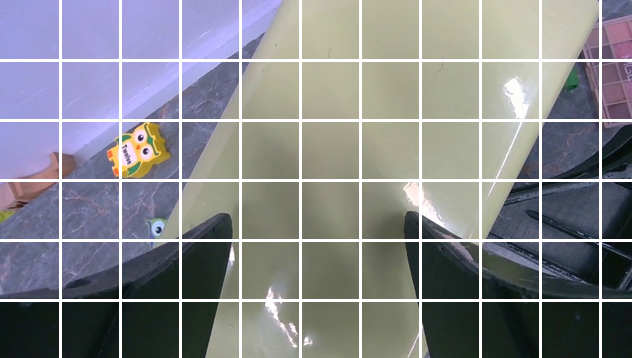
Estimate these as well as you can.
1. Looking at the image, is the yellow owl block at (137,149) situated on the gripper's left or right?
left
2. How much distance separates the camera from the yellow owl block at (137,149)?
roughly 38.7cm
